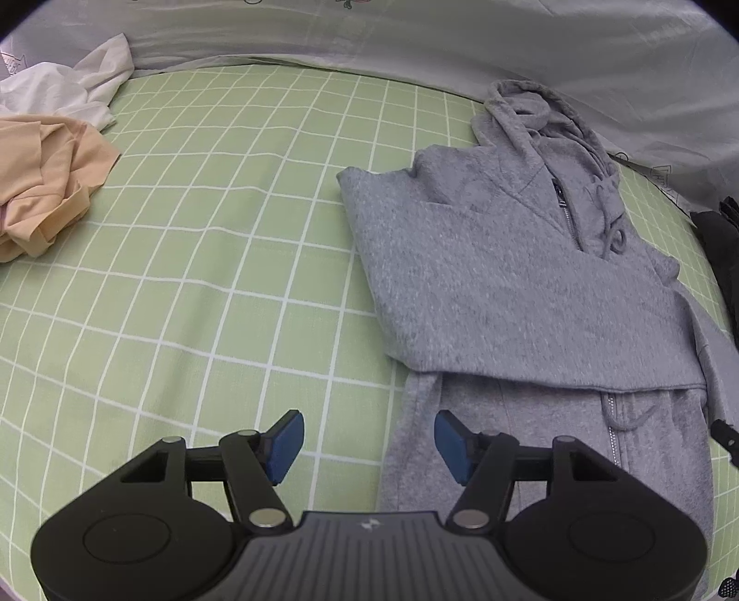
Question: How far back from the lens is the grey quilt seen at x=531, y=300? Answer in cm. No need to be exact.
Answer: 24

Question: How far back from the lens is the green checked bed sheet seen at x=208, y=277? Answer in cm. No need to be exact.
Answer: 22

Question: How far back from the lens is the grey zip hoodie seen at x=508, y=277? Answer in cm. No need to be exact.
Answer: 24

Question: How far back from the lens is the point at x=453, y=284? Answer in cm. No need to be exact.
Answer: 22

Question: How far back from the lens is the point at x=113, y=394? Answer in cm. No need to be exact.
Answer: 18

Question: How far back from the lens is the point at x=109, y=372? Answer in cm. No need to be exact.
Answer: 18

